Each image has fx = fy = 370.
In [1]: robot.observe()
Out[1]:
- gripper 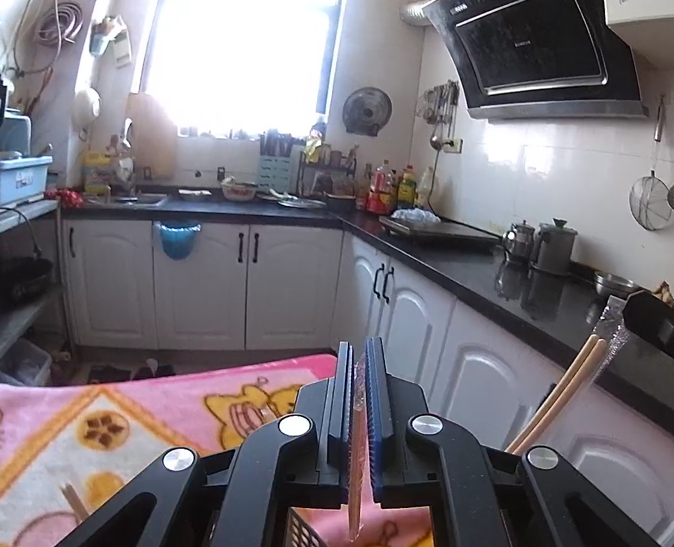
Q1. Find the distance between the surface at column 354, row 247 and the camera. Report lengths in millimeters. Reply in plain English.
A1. About 1520 mm from the camera.

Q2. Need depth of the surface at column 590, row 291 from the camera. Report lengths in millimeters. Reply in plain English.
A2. About 890 mm from the camera.

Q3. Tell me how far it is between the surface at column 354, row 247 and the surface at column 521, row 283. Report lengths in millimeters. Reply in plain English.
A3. Best guess: 765 mm.

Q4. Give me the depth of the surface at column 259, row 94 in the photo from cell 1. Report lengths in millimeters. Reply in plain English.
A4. 1915 mm, roughly.

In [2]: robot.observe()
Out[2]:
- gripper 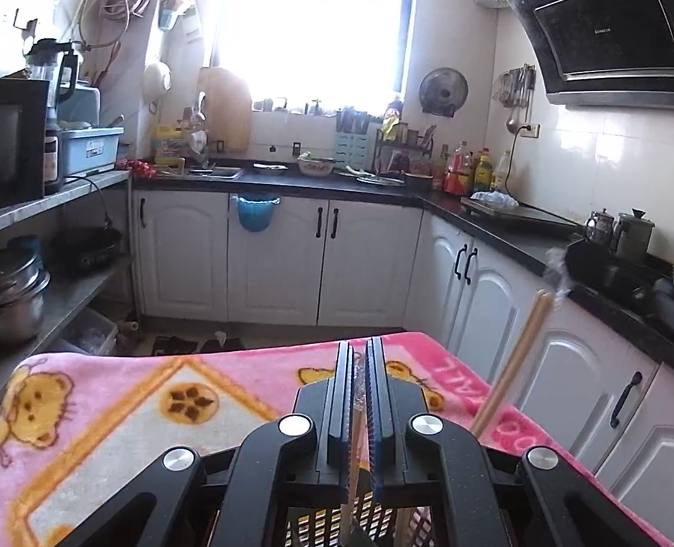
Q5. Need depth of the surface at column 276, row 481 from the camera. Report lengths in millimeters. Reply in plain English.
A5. About 62 mm.

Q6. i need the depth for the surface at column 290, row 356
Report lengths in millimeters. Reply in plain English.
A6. Its depth is about 636 mm.

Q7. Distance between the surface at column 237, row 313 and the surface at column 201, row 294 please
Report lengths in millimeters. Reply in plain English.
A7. About 186 mm, straight-line.

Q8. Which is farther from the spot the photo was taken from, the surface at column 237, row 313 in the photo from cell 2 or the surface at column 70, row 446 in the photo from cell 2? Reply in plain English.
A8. It would be the surface at column 237, row 313 in the photo from cell 2.

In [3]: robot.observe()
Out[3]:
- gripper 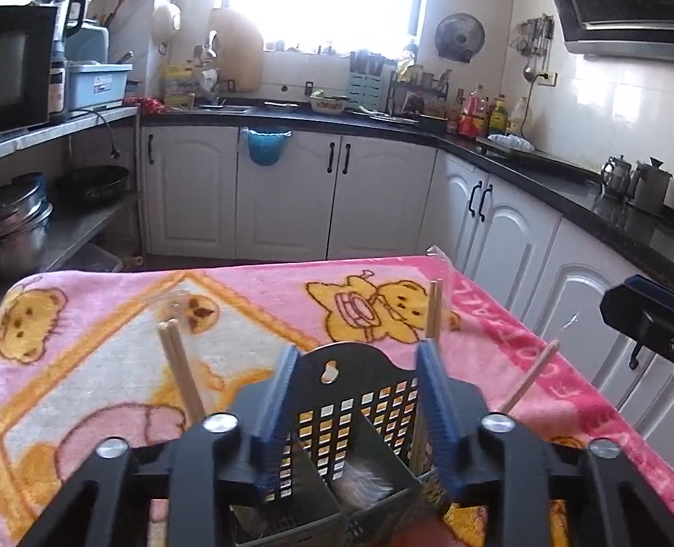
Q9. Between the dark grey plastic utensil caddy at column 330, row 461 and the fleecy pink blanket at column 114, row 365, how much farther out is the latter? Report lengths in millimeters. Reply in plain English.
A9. 114 mm more distance.

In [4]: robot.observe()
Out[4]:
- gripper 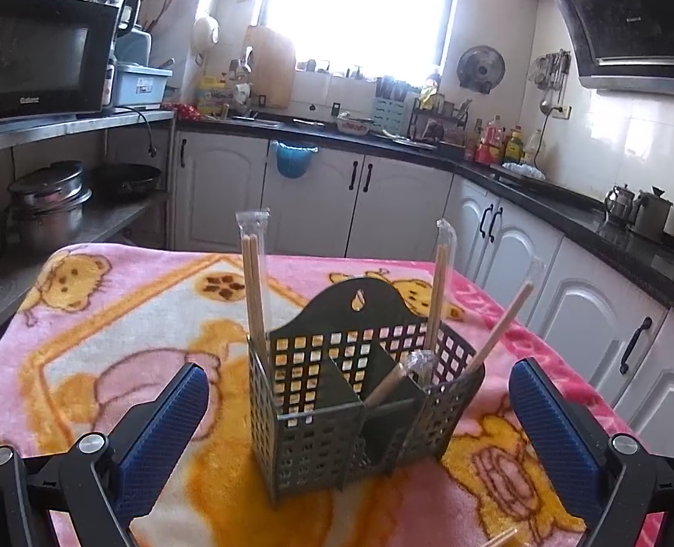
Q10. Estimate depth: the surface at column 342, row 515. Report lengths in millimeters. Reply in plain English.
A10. Roughly 249 mm from the viewpoint.

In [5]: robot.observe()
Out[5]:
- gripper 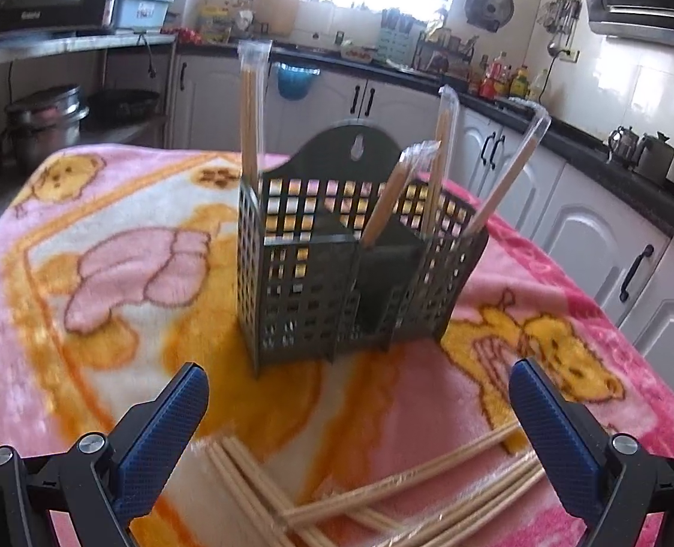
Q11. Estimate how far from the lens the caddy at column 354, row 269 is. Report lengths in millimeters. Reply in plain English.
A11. About 230 mm from the camera.

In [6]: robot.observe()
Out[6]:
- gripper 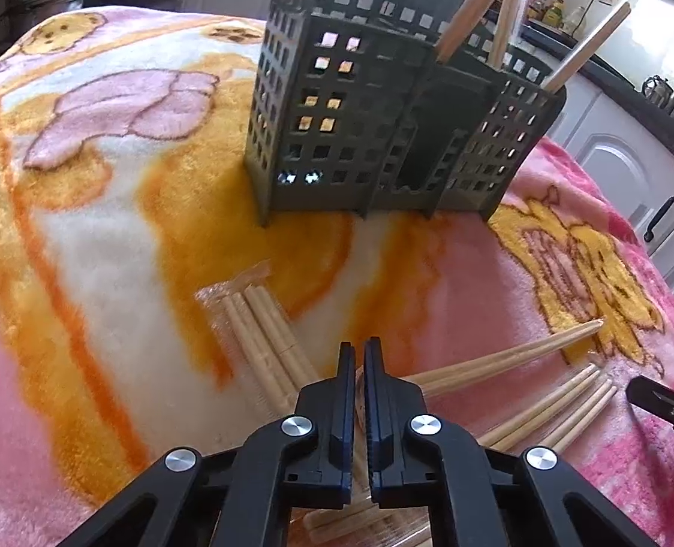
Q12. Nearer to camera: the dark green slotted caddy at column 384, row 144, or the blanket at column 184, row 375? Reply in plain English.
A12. The blanket is closer to the camera.

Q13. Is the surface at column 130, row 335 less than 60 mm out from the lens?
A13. no

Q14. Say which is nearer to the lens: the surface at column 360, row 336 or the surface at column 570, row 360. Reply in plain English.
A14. The surface at column 360, row 336 is closer to the camera.

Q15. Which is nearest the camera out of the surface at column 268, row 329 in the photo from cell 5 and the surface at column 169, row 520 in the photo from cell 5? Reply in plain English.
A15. The surface at column 169, row 520 in the photo from cell 5 is in front.

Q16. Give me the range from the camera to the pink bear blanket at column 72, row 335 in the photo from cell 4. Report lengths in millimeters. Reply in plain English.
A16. The pink bear blanket at column 72, row 335 in the photo from cell 4 sits about 365 mm away.

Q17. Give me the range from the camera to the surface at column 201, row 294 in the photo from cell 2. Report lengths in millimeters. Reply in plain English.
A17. Roughly 1562 mm.

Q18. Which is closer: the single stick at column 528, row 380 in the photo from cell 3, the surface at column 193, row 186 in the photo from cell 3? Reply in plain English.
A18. The single stick at column 528, row 380 in the photo from cell 3 is the nearer one.

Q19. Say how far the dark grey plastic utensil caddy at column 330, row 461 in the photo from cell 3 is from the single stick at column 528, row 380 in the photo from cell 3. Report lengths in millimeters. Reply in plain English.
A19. Looks like 152 mm.

